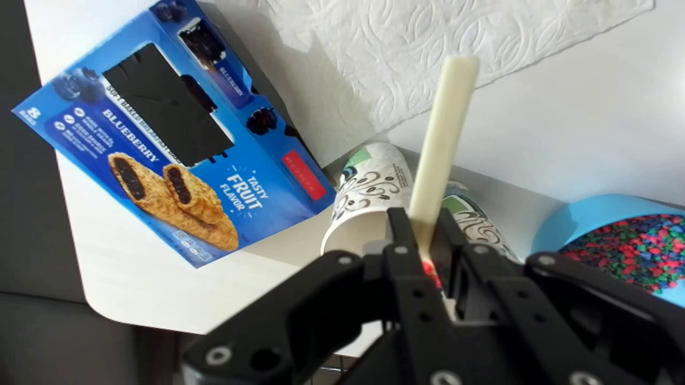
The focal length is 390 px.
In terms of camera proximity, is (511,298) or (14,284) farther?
(14,284)

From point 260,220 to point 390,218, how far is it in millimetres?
217

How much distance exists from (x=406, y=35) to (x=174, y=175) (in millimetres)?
214

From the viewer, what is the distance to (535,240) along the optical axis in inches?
15.79

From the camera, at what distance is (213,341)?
3.42 inches

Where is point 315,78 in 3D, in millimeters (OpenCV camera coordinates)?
(-24, -92, 312)

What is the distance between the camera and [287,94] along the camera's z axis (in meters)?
0.317

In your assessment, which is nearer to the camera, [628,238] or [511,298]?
[511,298]

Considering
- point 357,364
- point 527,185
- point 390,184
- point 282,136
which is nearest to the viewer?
point 357,364

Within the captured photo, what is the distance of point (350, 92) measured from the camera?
32.1cm

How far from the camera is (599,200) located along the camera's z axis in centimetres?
36.7

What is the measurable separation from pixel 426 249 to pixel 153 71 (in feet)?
0.733

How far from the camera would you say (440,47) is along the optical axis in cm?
30.1

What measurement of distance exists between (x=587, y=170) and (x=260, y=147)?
0.301 m

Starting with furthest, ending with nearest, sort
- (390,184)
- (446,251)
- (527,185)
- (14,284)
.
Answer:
(14,284) → (527,185) → (390,184) → (446,251)

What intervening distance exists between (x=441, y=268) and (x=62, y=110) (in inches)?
11.56

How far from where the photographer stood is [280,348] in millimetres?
87

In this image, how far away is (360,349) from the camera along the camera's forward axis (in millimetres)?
546

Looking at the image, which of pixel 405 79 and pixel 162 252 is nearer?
pixel 405 79

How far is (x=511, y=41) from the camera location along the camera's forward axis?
0.980 feet

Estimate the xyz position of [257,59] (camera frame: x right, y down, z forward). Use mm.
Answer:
(-68, -104, 303)

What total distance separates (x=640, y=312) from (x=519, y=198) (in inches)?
12.19

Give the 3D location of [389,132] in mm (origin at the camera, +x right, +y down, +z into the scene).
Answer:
(39, -54, 346)
